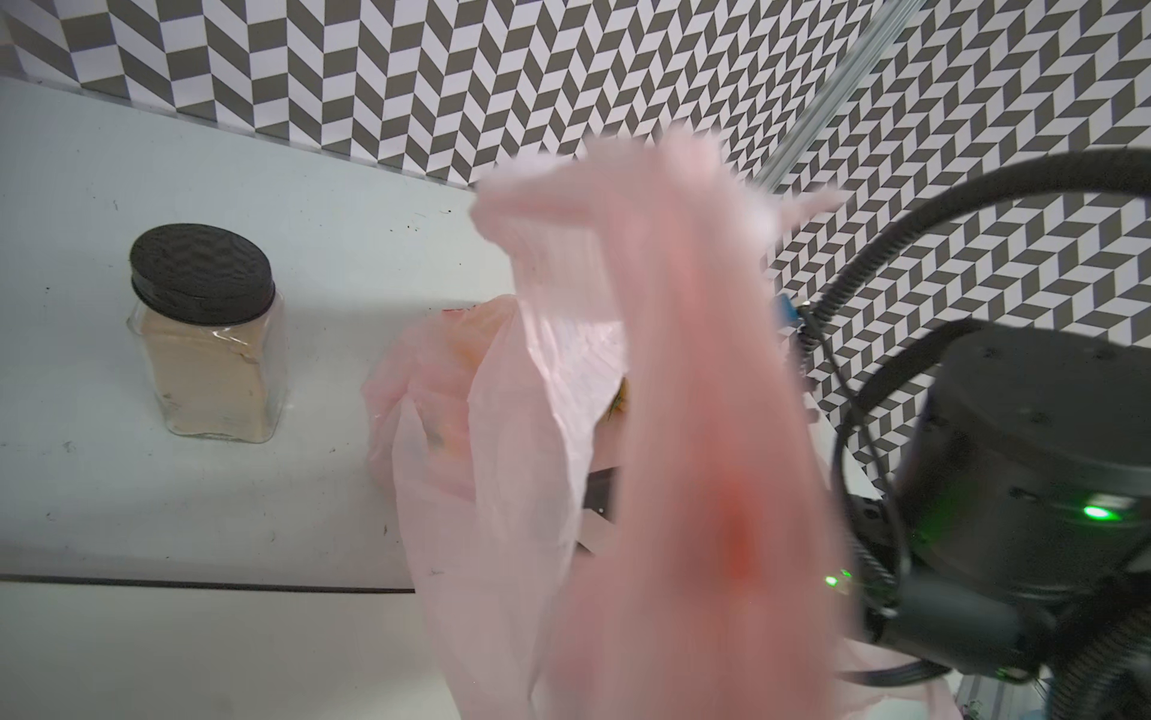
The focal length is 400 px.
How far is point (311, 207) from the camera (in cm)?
34.0
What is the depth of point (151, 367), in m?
0.178
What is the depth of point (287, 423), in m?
0.246
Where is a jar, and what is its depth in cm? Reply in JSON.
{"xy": [205, 321], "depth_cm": 16.7}
